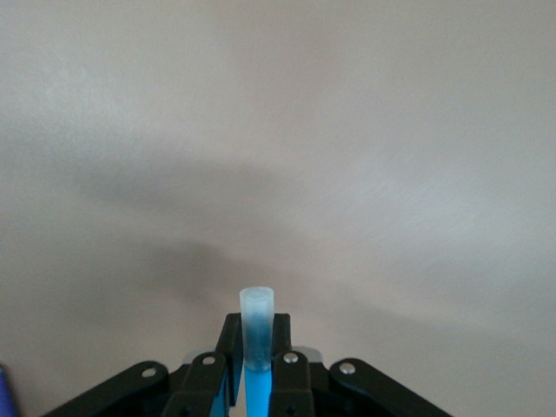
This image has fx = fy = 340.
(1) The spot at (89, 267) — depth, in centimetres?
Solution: 24.7 centimeters.
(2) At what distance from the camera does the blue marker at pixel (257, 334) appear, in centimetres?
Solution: 14.8 centimeters.
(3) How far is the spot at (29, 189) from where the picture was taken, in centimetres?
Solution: 24.5 centimeters.
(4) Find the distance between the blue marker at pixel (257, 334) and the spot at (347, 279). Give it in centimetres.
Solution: 11.4 centimeters.
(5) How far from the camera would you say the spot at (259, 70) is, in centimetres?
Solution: 23.7 centimeters.
